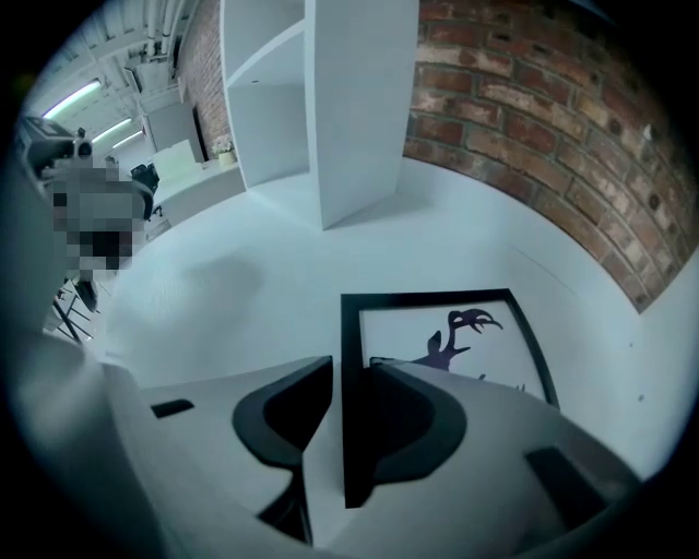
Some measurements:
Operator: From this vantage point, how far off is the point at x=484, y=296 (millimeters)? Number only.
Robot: 154
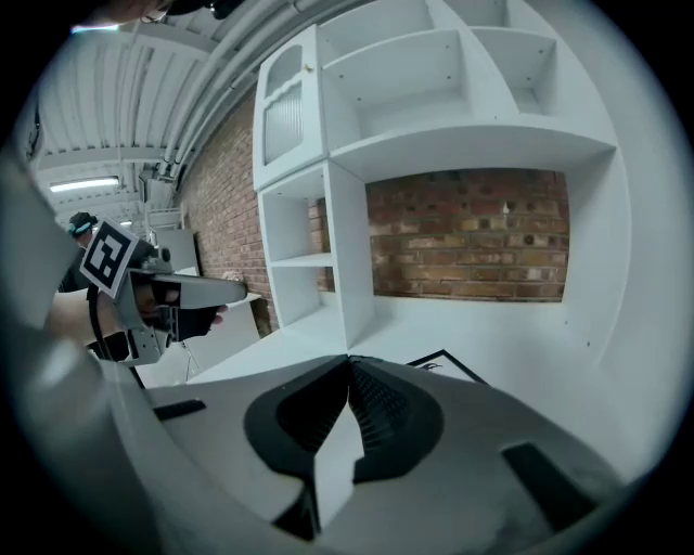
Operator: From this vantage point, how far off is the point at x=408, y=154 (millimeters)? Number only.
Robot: 330
